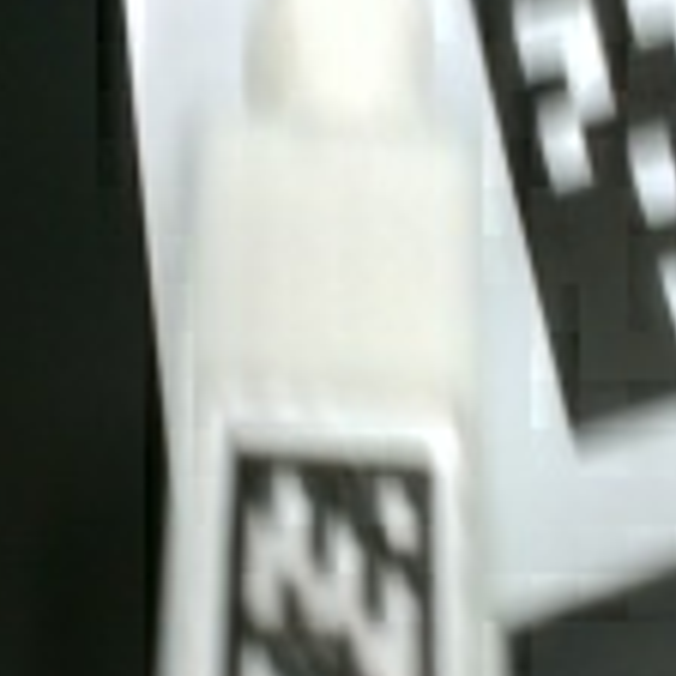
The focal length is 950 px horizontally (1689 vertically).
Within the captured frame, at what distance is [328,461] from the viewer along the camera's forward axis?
0.296 ft

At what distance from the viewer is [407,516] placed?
89 mm

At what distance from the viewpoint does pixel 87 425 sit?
0.125 m

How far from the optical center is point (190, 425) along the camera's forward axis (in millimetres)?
92

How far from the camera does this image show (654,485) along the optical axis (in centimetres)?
12.4

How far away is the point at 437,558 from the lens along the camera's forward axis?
0.287 ft

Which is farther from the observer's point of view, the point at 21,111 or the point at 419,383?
the point at 21,111

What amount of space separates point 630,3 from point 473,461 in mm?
77

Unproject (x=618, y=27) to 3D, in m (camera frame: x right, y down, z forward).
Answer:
(0.044, -0.027, 0.150)

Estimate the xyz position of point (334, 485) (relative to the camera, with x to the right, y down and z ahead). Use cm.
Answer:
(0.0, 0.8, 9.0)

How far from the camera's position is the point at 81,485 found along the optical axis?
4.82 inches

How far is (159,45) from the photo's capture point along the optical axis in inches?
5.75

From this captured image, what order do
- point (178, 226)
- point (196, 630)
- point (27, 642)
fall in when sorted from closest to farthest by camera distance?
point (196, 630) < point (27, 642) < point (178, 226)

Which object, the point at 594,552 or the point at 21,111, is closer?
the point at 594,552

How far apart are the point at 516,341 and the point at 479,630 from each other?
1.92 inches

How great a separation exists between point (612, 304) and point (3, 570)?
3.29 inches

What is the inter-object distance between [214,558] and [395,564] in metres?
0.017

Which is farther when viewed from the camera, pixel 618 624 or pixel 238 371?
pixel 618 624

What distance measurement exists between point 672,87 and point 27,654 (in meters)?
0.103

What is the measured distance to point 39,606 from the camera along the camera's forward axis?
0.117m

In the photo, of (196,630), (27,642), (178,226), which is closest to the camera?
(196,630)

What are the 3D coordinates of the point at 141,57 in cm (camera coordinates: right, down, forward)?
(-2.9, -2.4, 14.5)

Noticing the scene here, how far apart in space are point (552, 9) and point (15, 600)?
9.3 centimetres
